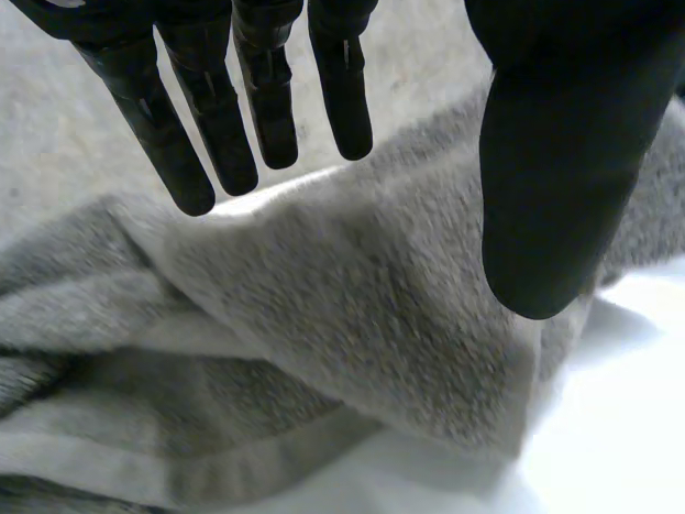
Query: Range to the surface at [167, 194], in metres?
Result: 0.659 m from the camera.
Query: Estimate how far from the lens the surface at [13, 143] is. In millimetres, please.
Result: The depth is 557 mm.
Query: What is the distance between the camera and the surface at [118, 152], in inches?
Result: The camera is 24.1 in from the surface at [118, 152].
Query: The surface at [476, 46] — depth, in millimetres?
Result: Close to 849 mm.
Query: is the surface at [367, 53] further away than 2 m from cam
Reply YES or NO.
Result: NO.
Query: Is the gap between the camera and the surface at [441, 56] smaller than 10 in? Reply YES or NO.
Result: NO.
